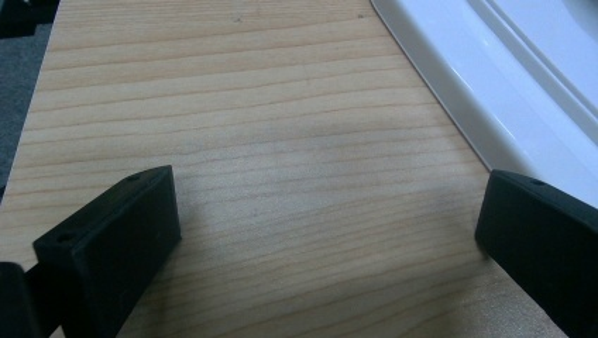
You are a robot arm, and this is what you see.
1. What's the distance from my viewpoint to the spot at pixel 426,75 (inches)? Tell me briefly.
Roughly 4.9 inches from the viewpoint.
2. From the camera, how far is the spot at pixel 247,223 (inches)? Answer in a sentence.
Its depth is about 4.0 inches.
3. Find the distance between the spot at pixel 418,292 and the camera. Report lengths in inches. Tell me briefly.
Looks like 3.6 inches.
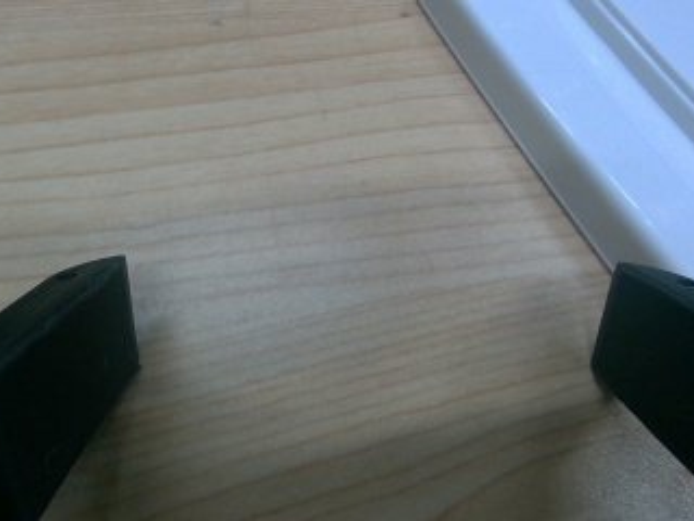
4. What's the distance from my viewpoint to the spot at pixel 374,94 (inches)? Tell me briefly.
Roughly 5.1 inches from the viewpoint.
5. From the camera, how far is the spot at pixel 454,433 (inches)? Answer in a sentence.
Its depth is about 3.8 inches.
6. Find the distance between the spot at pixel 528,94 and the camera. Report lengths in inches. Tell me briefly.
Looks like 4.8 inches.
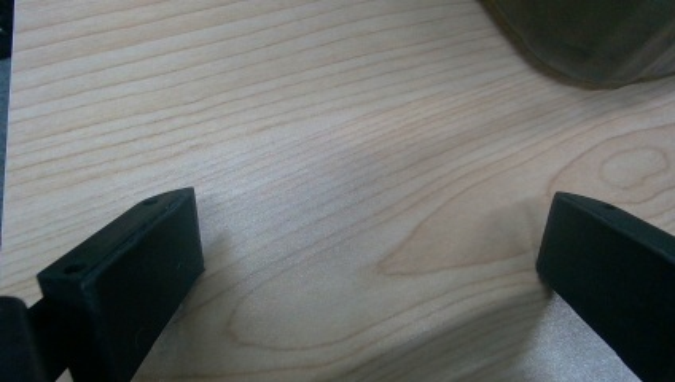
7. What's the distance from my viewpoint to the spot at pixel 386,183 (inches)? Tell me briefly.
Roughly 4.4 inches from the viewpoint.
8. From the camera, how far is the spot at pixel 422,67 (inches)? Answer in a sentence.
Its depth is about 5.2 inches.
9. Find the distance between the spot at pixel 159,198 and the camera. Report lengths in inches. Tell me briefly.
Looks like 3.1 inches.
